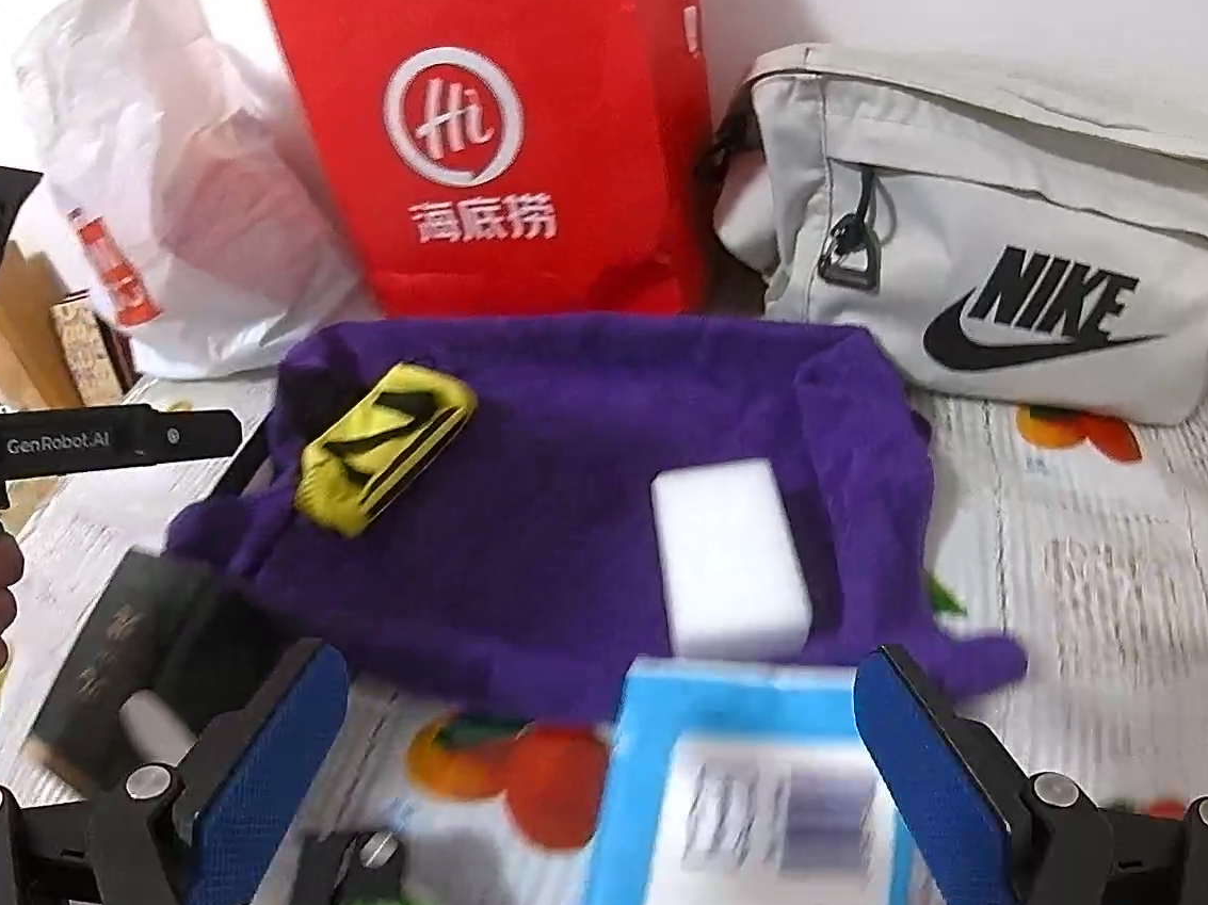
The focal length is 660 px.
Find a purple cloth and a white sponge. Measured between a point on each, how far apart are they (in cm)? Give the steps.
Purple cloth: at (506, 588), depth: about 28.8 cm
White sponge: at (737, 598), depth: about 23.0 cm
Gap across the image: about 9.1 cm
Depth gap = 28.8 - 23.0 = 5.8 cm
Total distance = sqrt(gap across the image^2 + depth gap^2) = sqrt(9.1^2 + 5.8^2) = 10.8 cm
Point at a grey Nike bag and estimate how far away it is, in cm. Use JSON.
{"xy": [1033, 238], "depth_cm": 25.5}
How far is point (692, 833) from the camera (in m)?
0.15
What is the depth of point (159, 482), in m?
0.39
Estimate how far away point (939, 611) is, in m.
0.25
